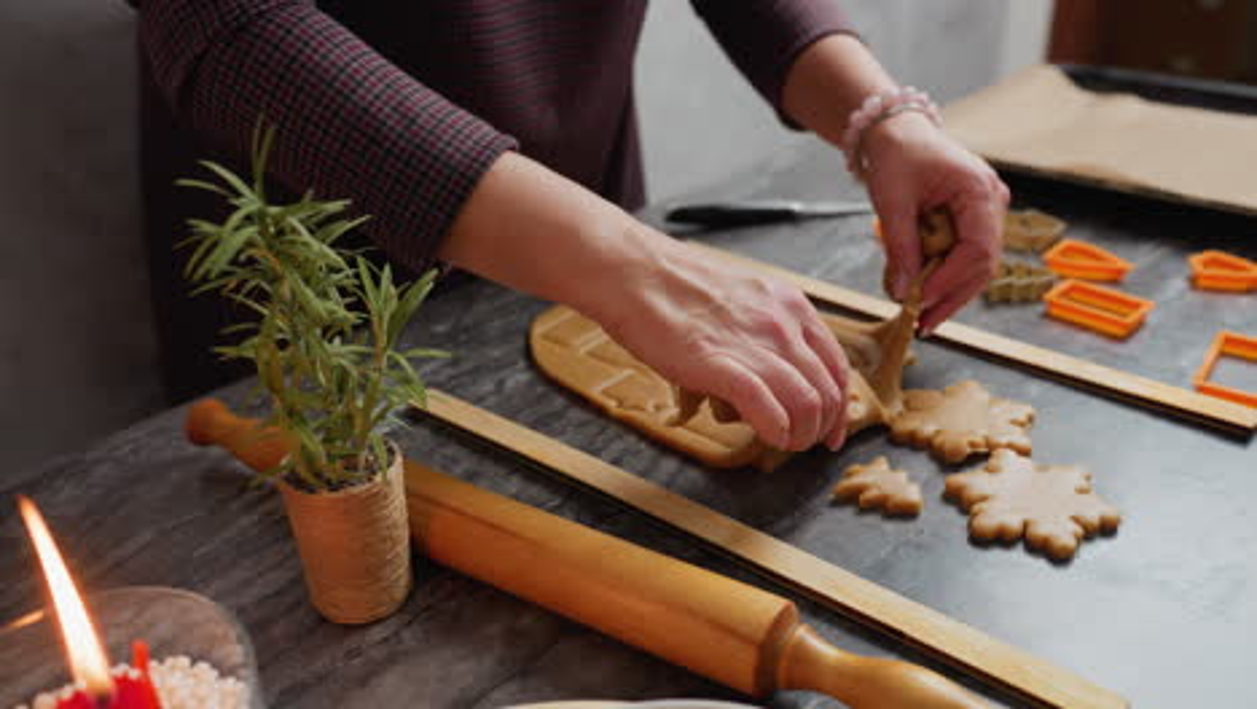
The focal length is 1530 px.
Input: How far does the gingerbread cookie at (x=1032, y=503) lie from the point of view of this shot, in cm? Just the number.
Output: 78.2
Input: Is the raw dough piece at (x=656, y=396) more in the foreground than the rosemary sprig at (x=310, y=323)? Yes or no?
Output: No.
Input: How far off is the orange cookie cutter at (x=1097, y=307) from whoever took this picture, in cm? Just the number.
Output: 99.1
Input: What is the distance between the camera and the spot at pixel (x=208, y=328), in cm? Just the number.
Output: 115.7
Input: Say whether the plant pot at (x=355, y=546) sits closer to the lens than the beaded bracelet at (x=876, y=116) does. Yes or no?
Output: Yes.
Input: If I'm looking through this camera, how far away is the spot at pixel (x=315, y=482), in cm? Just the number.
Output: 68.5
